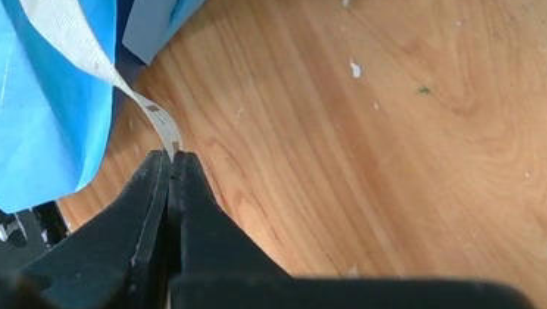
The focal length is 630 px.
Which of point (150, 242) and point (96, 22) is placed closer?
point (150, 242)

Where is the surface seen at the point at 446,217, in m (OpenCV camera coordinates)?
(0.062, 0.022, 0.242)

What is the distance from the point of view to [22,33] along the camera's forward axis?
7.77 inches

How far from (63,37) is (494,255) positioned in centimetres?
17.1

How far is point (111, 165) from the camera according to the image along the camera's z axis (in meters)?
0.262

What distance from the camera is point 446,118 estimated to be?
239 mm

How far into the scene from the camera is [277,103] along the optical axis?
24.8cm

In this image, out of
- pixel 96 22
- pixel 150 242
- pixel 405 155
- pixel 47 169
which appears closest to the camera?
pixel 150 242

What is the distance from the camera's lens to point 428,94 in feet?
0.783

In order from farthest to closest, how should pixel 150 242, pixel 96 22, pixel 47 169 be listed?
pixel 47 169, pixel 96 22, pixel 150 242

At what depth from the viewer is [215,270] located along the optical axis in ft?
0.266

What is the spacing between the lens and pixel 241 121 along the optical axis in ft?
0.824

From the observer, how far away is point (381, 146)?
243 mm

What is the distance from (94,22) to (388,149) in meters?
0.118

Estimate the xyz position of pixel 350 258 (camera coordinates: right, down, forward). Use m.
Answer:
(0.028, 0.038, 0.249)

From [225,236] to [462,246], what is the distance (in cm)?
16.7

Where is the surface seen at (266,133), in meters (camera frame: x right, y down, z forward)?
(-0.003, -0.009, 0.250)

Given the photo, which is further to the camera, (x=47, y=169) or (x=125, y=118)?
(x=125, y=118)

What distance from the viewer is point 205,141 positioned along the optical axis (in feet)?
0.835

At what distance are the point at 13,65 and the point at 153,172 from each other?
0.103m

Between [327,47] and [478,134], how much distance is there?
0.205ft

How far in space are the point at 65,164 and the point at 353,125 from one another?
0.107m
